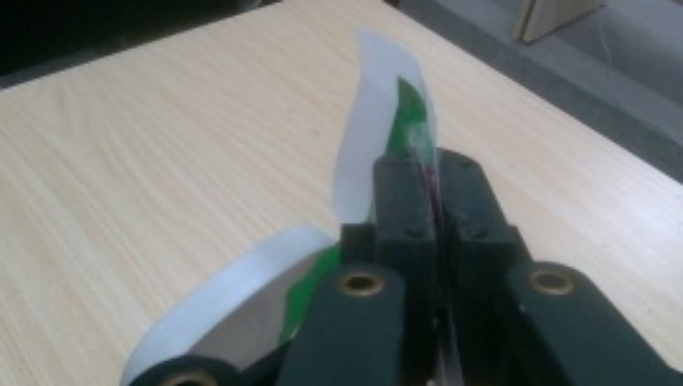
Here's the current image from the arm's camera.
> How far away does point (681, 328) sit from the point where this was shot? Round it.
35 centimeters
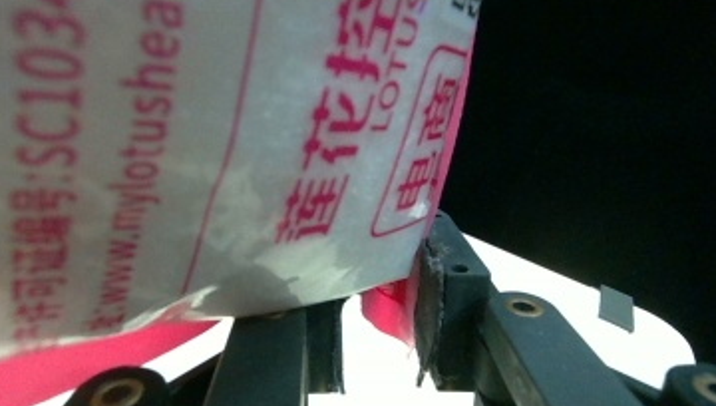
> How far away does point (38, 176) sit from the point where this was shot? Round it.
4 centimeters
